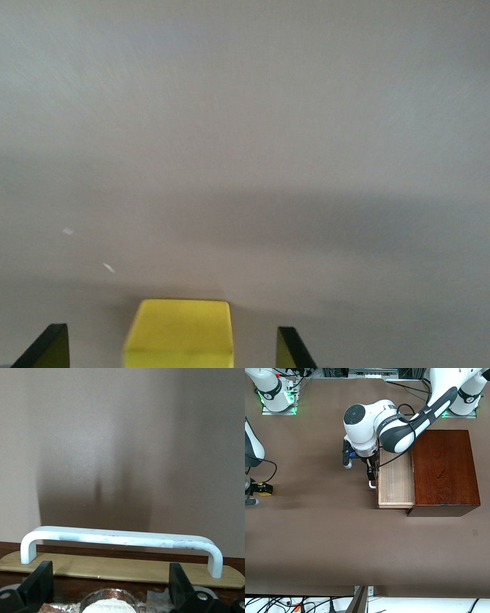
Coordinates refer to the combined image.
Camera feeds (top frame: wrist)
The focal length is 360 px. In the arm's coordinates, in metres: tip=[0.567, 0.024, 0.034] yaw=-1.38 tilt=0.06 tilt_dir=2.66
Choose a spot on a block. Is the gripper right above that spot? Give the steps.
Block: pixel (179, 360)
Spot straight below the gripper: (176, 335)
Gap right in the image ≈ 0.002 m
Gap up in the image ≈ -0.004 m
Image right, in the arm's axes = (cos(yaw), sin(yaw)) = (cos(-1.38), sin(-1.38)) = (0.190, -0.982)
Image up, in the arm's axes = (-sin(yaw), cos(yaw)) = (0.982, 0.190)
Move = gap right · image right + gap up · image up = 0.002 · (0.190, -0.982) + (-0.004) · (0.982, 0.190) = (-0.004, -0.003) m
New position = tip + move = (0.567, 0.024) + (-0.004, -0.003) = (0.563, 0.021) m
Length of the move = √((-0.004)² + (-0.003)²) = 0.005 m
Lined up (within 0.02 m)? 0.005 < 0.02, so yes
